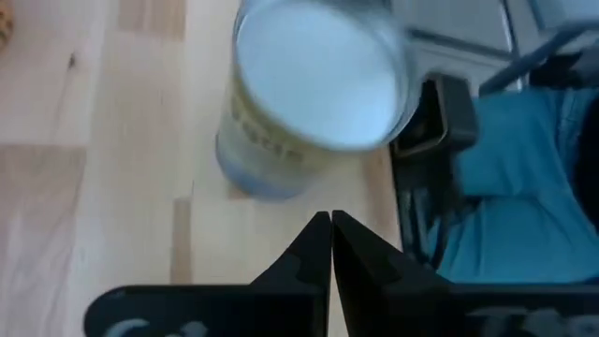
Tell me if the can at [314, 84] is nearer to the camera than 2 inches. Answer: No.
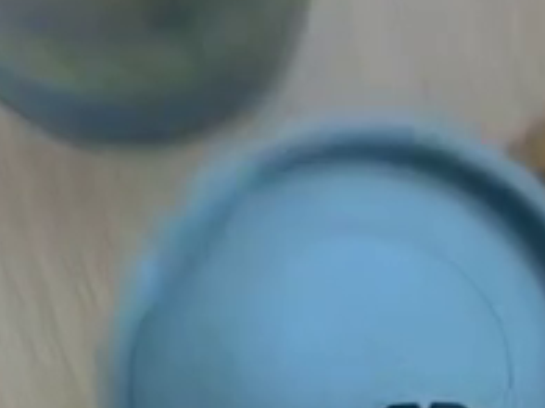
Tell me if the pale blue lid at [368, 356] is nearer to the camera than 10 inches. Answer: Yes.
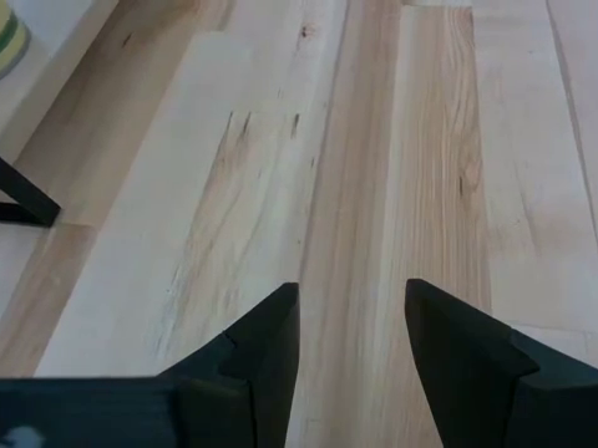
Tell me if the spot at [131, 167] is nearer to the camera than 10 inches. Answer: Yes.
